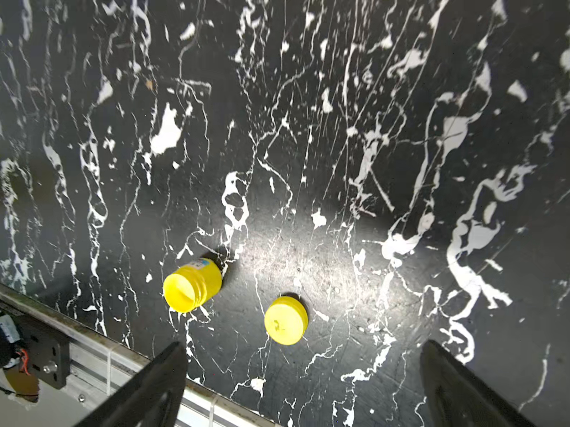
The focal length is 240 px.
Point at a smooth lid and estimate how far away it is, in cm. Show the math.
Pixel: (285, 320)
Edges: (270, 336), (302, 305)
Span in the image = sqrt((302 - 270)^2 + (336 - 305)^2) = 45 px
Actual span ≈ 3.6 cm
Depth = focal length * actual span / span in the image = 240 * 3.6 / 45 = 19.2 cm
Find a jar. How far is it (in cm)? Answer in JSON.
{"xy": [192, 286], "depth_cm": 17.9}
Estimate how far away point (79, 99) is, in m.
0.225
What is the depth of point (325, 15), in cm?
15.6
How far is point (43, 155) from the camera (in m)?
0.250
